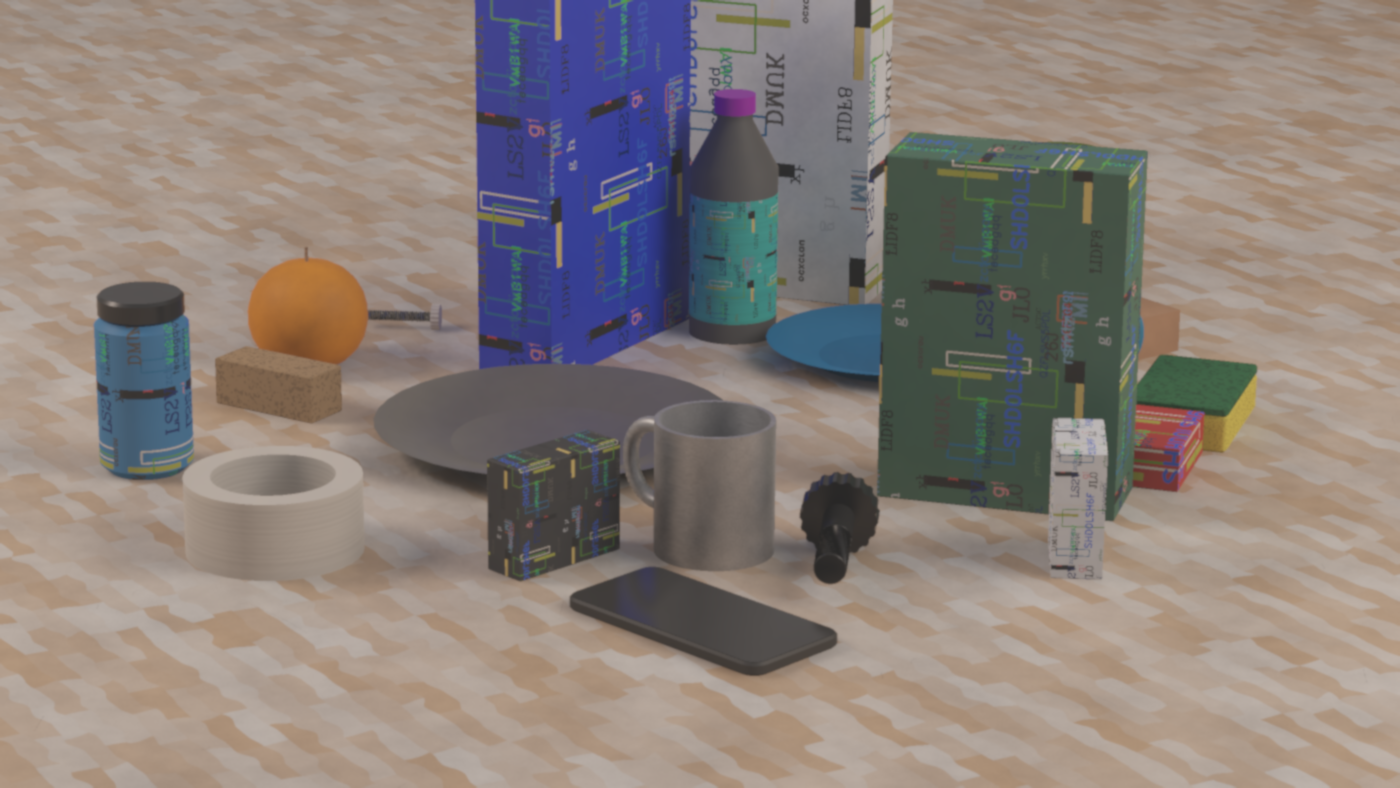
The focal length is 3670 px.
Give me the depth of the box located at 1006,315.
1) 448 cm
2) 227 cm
2) 227 cm
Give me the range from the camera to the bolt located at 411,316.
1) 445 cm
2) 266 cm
2) 266 cm
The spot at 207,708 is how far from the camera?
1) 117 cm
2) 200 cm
2) 200 cm
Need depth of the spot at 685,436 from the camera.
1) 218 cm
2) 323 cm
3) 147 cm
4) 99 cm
1) 218 cm
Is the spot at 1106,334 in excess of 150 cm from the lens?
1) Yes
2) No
1) Yes
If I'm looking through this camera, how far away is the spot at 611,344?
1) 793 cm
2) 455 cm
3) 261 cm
3) 261 cm
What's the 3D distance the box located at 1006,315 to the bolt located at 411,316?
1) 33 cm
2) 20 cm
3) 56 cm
3) 56 cm
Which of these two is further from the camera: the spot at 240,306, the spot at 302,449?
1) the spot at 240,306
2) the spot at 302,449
1) the spot at 240,306
